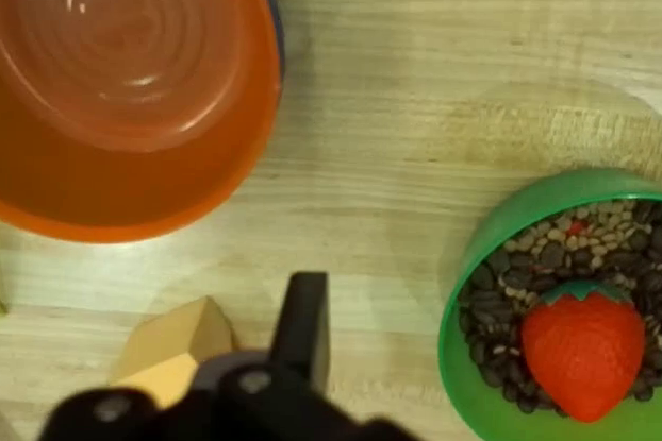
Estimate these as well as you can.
Looking at the picture, what's the actual width of the red strawberry near (x=581, y=334)? Reply in plain English.
To grasp the red strawberry near (x=581, y=334), the gripper must open about 4.3cm.
How far apart are the orange bowl near (x=61, y=31) and the light-orange block near (x=179, y=339) in real space, point to point? Reply in plain English.
The distance separating the orange bowl near (x=61, y=31) and the light-orange block near (x=179, y=339) is roughly 11.8cm.
